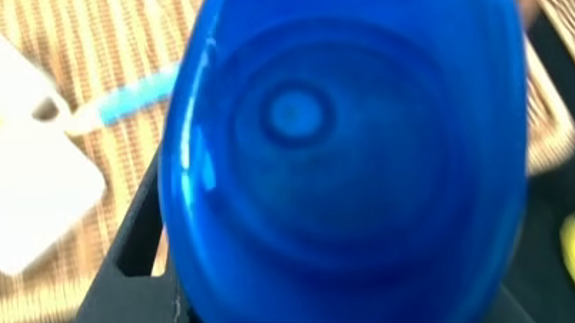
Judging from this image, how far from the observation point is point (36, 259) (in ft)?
0.969

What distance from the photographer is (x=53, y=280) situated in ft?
0.971

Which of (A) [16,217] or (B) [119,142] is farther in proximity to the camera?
(B) [119,142]

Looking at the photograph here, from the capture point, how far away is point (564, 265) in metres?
0.336

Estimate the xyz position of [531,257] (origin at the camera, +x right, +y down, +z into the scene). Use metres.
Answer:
(0.163, 0.065, 0.336)

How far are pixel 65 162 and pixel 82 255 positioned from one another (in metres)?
0.068

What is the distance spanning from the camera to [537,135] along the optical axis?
30.7 centimetres

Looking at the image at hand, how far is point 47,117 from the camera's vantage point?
32.4 centimetres

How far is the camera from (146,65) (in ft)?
1.160

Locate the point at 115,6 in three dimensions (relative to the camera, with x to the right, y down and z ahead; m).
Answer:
(-0.145, -0.131, 0.370)

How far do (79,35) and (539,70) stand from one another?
33.7 centimetres

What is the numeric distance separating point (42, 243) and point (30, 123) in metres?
0.089

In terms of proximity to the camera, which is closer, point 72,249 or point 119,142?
point 72,249

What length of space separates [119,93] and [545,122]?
11.44 inches

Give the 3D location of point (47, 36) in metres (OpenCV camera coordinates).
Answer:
(-0.197, -0.103, 0.355)

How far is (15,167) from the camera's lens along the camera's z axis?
0.308m

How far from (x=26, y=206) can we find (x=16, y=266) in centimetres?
4.1

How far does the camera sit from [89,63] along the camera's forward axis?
350 millimetres

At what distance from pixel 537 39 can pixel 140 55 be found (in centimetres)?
32.4

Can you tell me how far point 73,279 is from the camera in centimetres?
29.8
